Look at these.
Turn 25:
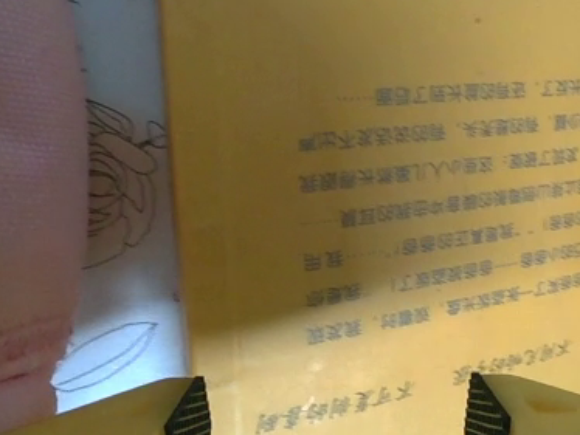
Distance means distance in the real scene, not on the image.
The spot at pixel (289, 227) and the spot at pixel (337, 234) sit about 9 millimeters from each other.
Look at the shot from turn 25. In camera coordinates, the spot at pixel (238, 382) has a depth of 111 millimeters.
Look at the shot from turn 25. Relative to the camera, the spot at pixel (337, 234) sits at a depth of 110 millimeters.
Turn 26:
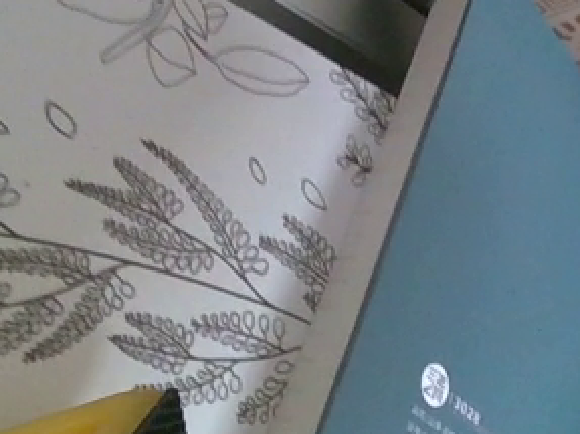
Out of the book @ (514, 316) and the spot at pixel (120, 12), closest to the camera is the spot at pixel (120, 12).
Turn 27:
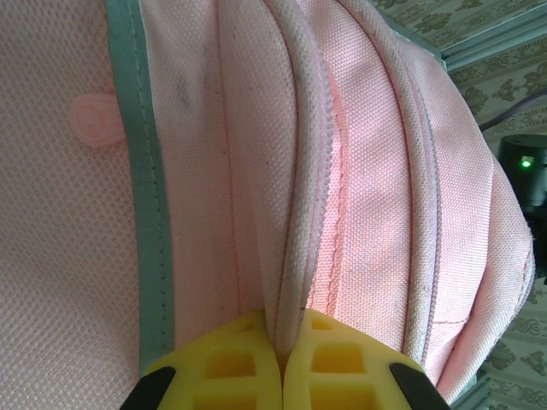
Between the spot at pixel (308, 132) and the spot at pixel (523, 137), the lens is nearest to the spot at pixel (308, 132).
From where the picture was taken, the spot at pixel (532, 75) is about 671 millimeters away.
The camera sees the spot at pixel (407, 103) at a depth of 103 millimeters.
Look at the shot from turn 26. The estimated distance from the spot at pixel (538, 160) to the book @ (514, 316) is 38 millimeters.
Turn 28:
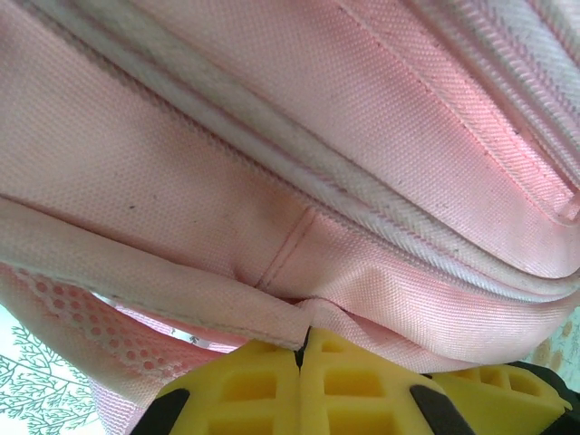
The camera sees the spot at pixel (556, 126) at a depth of 80 millimeters.
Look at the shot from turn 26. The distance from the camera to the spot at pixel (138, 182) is 119 millimeters.
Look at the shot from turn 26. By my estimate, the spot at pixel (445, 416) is 139 millimeters from the camera.
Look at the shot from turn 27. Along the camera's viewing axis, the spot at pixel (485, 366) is 719 millimeters out.
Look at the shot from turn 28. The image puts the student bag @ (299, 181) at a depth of 74 millimeters.
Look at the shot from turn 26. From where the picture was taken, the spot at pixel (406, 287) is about 138 millimeters away.
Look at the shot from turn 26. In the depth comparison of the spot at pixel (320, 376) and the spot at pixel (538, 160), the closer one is the spot at pixel (320, 376).
